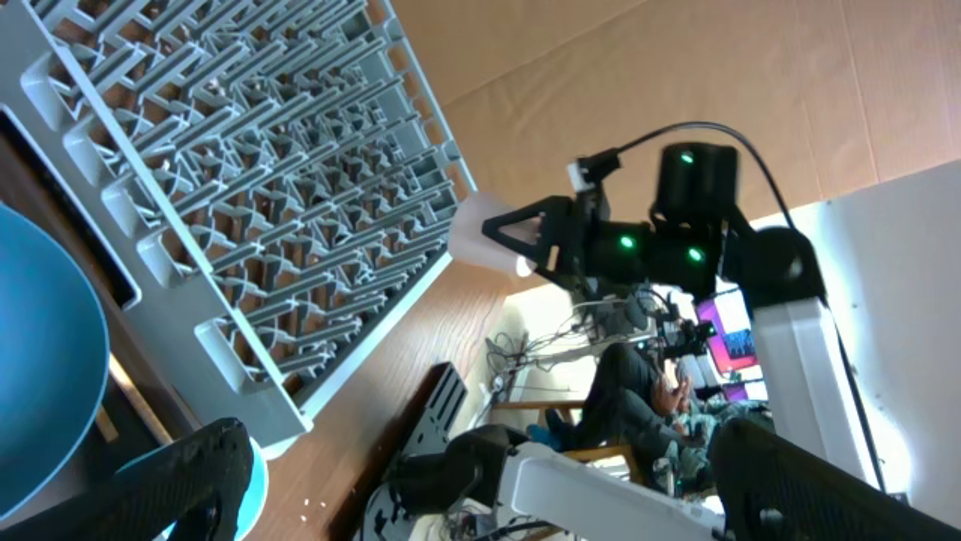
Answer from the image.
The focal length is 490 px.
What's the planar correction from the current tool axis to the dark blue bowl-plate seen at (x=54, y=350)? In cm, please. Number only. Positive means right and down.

[-27.7, 11.1]

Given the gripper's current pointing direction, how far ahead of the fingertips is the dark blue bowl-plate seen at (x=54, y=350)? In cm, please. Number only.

18.5

